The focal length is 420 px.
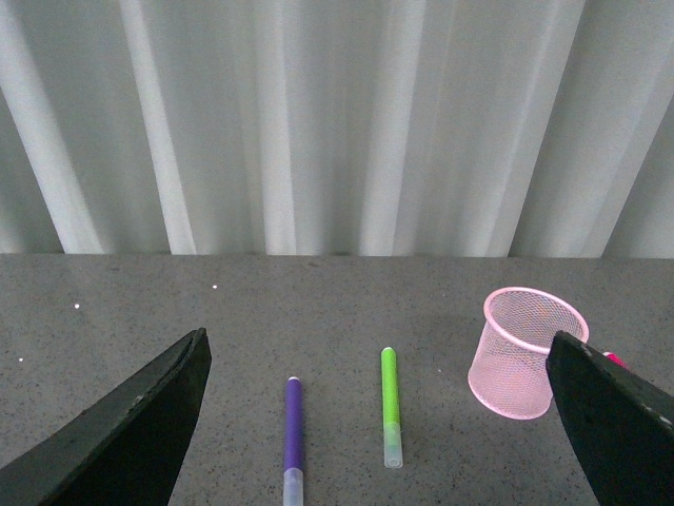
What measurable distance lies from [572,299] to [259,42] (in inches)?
20.85

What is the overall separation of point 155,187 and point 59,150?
12.1 centimetres

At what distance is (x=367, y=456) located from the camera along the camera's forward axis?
0.366 metres

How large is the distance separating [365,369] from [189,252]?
33.7 cm

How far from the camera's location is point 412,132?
544 millimetres

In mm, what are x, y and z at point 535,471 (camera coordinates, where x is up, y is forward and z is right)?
(-183, 359, 171)

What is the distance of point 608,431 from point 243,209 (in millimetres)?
624

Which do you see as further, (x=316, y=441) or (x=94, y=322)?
(x=94, y=322)

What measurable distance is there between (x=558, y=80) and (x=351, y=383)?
449 millimetres

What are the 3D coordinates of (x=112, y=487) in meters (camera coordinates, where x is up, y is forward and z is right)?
(-0.035, 0.064, -0.035)

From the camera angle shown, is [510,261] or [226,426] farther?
[510,261]

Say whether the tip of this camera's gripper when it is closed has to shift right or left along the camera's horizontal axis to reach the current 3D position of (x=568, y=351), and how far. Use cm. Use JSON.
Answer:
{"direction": "right", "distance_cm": 4.2}

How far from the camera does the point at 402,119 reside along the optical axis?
1.734 feet

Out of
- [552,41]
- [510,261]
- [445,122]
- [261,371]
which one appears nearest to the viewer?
[261,371]

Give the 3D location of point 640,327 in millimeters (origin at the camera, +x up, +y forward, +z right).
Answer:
(-88, 536, 391)

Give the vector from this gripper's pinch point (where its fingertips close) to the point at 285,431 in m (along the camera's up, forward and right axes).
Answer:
(-0.136, 0.282, -0.056)

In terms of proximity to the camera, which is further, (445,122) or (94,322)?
(445,122)

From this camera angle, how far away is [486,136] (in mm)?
583

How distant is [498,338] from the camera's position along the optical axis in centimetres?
37.0

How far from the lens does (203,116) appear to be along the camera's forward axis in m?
0.544

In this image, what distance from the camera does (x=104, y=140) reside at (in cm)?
57.3

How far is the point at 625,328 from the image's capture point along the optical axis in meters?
0.533

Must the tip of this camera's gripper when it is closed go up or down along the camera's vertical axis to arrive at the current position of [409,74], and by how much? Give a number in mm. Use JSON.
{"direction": "up", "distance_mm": 240}

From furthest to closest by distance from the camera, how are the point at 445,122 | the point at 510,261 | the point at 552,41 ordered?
the point at 510,261 → the point at 445,122 → the point at 552,41

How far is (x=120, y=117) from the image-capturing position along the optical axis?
563 mm

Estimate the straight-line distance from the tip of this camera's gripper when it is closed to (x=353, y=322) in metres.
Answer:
0.422

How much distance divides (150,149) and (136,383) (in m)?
0.542
